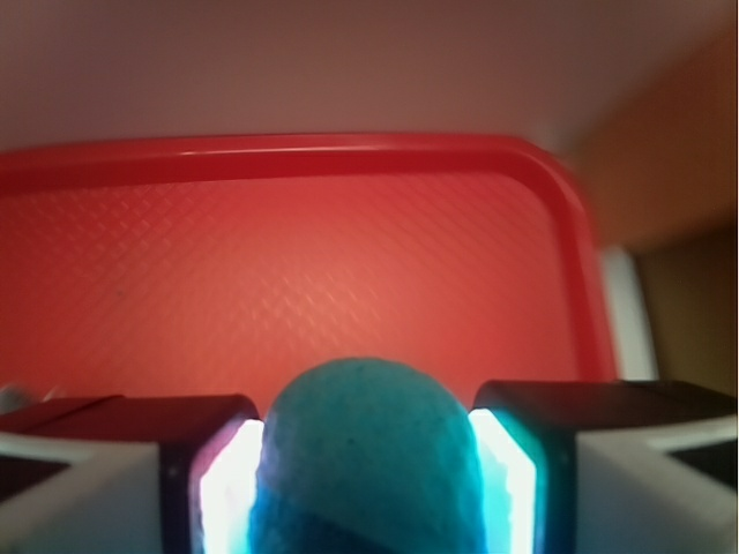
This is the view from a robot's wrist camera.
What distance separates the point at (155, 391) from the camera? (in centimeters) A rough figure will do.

approx. 21cm

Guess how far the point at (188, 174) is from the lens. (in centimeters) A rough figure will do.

approx. 23cm

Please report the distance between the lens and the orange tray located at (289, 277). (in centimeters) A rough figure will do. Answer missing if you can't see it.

approx. 23cm

